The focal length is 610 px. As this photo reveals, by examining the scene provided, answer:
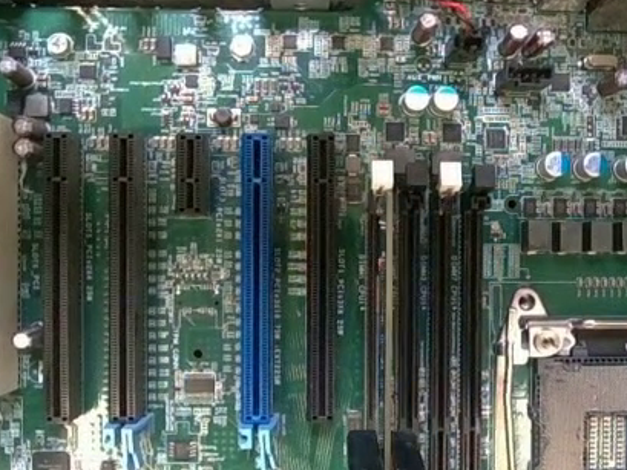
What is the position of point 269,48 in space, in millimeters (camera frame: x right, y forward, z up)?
(-14, 201, 61)

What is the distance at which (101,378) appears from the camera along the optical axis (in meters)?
0.195

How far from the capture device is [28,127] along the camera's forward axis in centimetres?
18.7

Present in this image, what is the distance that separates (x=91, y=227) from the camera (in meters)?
0.197

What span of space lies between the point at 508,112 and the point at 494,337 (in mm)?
75

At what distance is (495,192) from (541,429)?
80 mm

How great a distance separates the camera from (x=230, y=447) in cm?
19.4

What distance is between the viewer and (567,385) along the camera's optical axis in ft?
0.633

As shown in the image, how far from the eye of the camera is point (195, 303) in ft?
0.645

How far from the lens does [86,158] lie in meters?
0.198

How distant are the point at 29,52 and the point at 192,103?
0.054 m

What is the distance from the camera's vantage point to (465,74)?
200 millimetres

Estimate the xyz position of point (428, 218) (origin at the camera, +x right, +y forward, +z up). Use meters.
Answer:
(0.037, 0.195, 0.005)

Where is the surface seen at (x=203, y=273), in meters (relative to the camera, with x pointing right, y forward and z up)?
(-0.036, 0.197, -0.013)

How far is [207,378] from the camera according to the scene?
19.5cm

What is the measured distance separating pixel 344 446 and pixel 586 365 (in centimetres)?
8.4

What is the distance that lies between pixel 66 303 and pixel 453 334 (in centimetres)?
12.2
